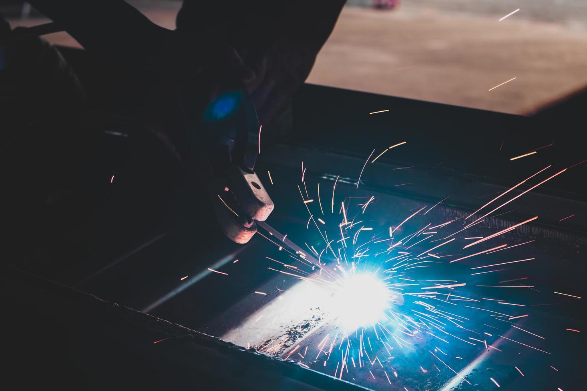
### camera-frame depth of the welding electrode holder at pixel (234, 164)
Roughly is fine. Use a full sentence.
The estimated depth of the welding electrode holder at pixel (234, 164) from the camera is 59 cm.

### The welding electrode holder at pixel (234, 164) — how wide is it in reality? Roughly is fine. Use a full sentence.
The welding electrode holder at pixel (234, 164) is approximately 4 cm in width.

